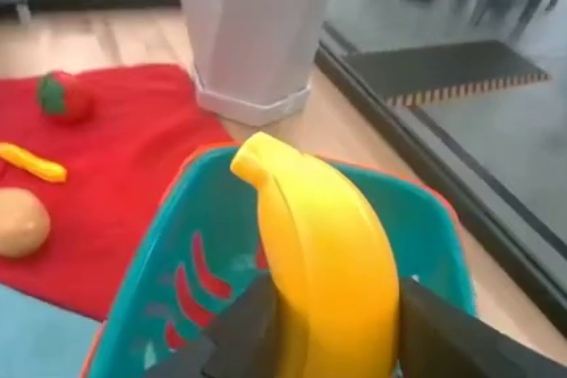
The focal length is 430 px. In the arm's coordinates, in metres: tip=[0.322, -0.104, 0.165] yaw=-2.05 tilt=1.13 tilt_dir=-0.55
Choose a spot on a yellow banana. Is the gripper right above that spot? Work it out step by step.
Yellow banana: at (320, 266)
Going straight down, the gripper lands at: (333, 308)
Gap right in the picture ≈ -0.007 m
Gap up in the picture ≈ -0.001 m
Picture right, in the arm's axes = (cos(yaw), sin(yaw)) = (cos(-2.05), sin(-2.05)) = (-0.461, -0.887)
Picture up, in the arm's axes = (-sin(yaw), cos(yaw)) = (0.887, -0.461)
Move = gap right × picture right + gap up × picture up = -0.007 × (-0.461, -0.887) + (-0.001) × (0.887, -0.461) = (0.002, 0.007) m
New position = tip + move = (0.322, -0.104) + (0.002, 0.007) = (0.324, -0.097) m
Distance to move = √(0.002² + 0.007²) = 0.007 m
Lined up (within 0.02 m)? 0.007 < 0.02, so yes
